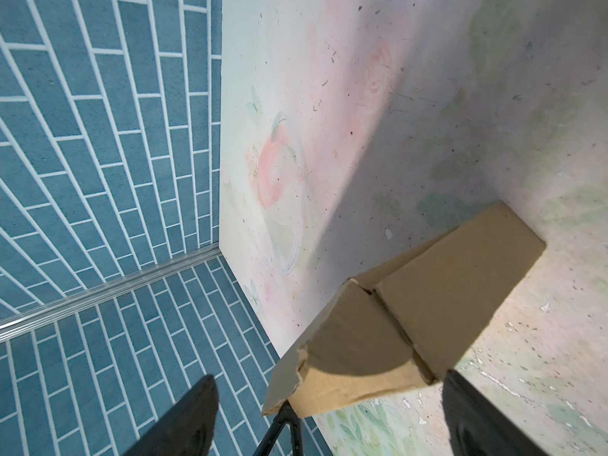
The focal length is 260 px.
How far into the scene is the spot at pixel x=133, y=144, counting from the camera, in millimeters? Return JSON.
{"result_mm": 522}
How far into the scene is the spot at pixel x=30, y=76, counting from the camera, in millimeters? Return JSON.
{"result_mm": 385}
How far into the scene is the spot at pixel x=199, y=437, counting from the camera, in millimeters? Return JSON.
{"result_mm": 81}
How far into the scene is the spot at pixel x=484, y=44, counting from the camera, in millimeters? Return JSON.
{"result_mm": 160}
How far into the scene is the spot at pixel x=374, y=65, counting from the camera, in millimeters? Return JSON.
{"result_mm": 229}
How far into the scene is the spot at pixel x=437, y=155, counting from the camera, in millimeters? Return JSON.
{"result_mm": 202}
